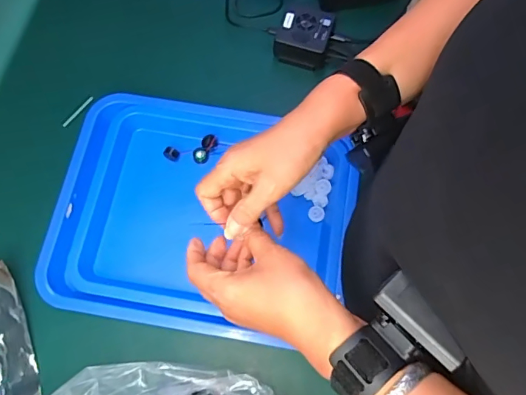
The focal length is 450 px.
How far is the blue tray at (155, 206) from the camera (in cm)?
60.3
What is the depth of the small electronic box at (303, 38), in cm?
67.4
